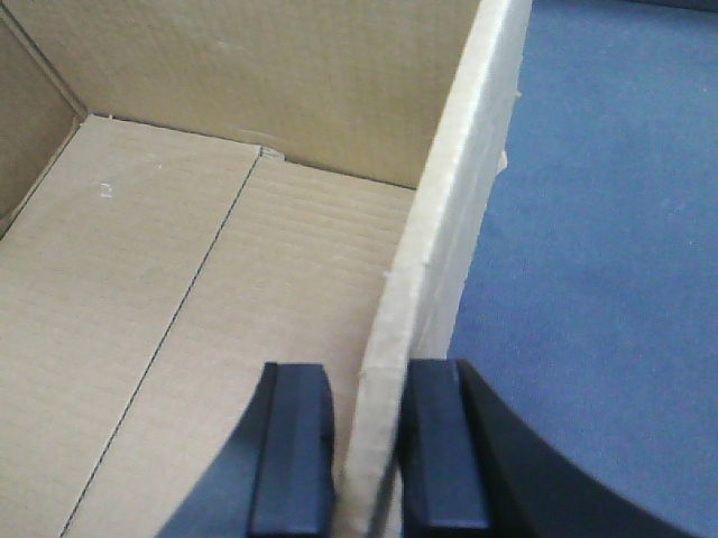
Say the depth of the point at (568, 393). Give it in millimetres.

approx. 478 millimetres

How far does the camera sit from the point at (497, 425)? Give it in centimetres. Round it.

approx. 9 centimetres

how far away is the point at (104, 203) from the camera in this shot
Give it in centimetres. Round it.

approx. 36 centimetres

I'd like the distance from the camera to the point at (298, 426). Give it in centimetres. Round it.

approx. 9 centimetres

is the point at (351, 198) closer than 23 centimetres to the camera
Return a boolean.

false

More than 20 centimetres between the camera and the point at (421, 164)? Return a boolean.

true

